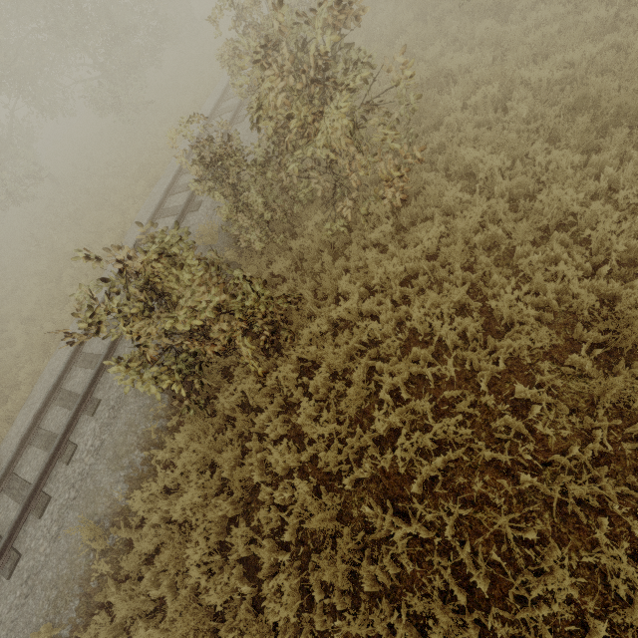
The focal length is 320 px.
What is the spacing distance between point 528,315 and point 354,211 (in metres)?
4.15

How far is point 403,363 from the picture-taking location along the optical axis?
5.06 m

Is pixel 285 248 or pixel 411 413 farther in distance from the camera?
pixel 285 248

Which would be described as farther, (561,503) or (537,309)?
(537,309)

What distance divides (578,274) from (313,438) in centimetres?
469

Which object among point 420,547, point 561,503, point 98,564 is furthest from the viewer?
point 98,564

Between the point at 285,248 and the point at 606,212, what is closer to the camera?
the point at 606,212

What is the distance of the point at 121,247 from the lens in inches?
205

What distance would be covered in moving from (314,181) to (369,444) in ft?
16.8

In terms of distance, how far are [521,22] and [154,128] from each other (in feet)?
52.1

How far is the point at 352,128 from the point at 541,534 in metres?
6.22

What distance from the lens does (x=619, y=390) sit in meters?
3.89

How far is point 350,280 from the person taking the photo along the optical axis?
6426mm

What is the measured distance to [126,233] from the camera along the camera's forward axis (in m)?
11.9

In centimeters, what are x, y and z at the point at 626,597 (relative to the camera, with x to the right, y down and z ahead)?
(322, 291, 334)

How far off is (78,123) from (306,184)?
102 feet

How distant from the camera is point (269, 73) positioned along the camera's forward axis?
5.45m

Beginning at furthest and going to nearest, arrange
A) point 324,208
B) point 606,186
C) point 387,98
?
point 387,98 → point 324,208 → point 606,186

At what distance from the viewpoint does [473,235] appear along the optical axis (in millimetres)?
5344

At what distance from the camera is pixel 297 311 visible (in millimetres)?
6641

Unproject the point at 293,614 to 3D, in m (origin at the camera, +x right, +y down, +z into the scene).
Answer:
(-0.33, 3.88, 4.19)

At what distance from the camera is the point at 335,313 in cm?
605
